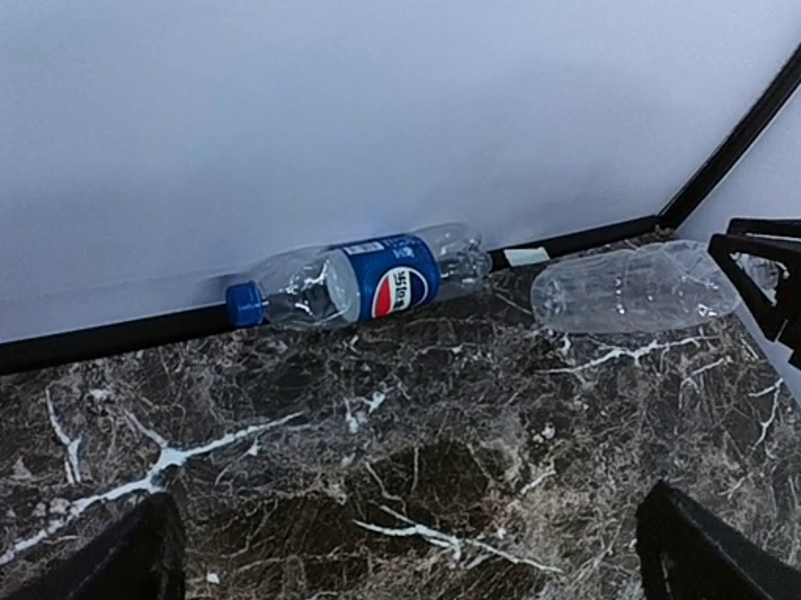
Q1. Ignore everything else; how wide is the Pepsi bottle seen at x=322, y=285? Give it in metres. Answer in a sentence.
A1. The Pepsi bottle seen at x=322, y=285 is roughly 0.062 m across.

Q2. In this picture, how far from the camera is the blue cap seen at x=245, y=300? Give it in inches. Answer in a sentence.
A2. Along the camera's viewing axis, the blue cap seen at x=245, y=300 is 14.7 in out.

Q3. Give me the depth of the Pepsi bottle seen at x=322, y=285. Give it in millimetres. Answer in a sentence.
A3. Relative to the camera, the Pepsi bottle seen at x=322, y=285 sits at a depth of 394 mm.

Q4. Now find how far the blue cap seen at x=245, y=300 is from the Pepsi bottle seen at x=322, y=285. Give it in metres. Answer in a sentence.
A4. The Euclidean distance from the Pepsi bottle seen at x=322, y=285 to the blue cap seen at x=245, y=300 measures 0.058 m.

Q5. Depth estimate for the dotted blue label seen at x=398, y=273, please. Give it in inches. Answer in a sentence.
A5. The dotted blue label seen at x=398, y=273 is at a depth of 16.8 in.

